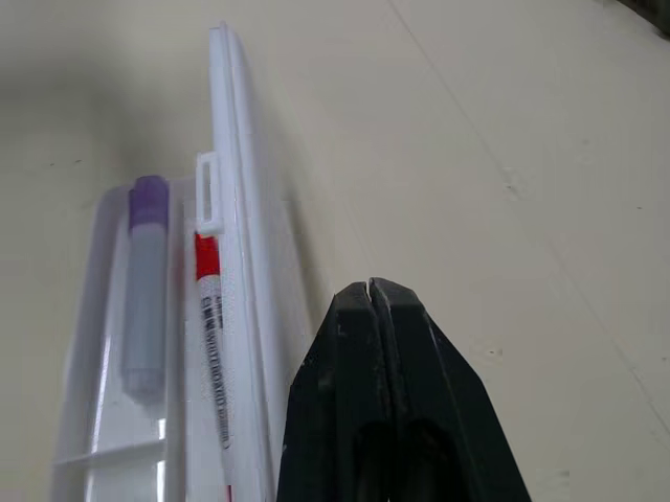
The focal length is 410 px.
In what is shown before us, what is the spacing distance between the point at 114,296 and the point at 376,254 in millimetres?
136

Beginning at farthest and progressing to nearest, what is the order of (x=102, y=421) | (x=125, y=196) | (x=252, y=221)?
(x=125, y=196) > (x=102, y=421) > (x=252, y=221)

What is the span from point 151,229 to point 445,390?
173 mm

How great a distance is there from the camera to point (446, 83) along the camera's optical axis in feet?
1.10

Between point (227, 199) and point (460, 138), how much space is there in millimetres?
217

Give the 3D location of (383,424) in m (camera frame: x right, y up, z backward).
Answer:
(0.007, -0.025, -0.059)

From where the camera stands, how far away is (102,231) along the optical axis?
22.2cm

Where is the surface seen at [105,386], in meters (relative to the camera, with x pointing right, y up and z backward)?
(-0.099, -0.059, -0.178)

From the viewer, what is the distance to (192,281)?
8.12 inches

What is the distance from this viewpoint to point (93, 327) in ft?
0.63

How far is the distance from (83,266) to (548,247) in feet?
0.84

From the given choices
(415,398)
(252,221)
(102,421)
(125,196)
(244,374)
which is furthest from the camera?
(125,196)

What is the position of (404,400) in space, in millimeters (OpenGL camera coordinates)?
(11, -22, -61)

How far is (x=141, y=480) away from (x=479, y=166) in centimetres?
25.7

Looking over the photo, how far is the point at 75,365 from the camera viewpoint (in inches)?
7.15

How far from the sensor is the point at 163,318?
189 mm

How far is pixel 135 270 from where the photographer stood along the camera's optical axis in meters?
0.19

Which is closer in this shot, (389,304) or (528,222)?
(389,304)

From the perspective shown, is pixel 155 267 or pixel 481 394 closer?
pixel 481 394

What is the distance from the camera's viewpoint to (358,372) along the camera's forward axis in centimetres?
6.5

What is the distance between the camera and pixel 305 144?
0.27 metres

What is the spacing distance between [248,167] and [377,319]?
0.268 feet

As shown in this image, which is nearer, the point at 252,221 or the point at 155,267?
the point at 252,221
